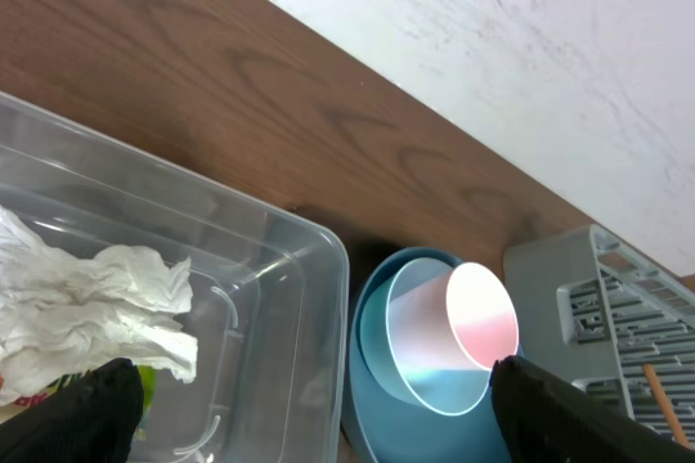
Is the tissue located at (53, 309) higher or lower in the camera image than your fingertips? The tissue located at (53, 309) is higher in the camera image.
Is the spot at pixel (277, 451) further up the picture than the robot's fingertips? No.
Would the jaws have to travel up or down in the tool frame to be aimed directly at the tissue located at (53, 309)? It's down.
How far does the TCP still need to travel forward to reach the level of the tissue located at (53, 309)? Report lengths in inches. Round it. The tissue located at (53, 309): 4 in.
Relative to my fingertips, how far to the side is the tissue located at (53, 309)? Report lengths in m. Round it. Probably 0.13 m to the left.
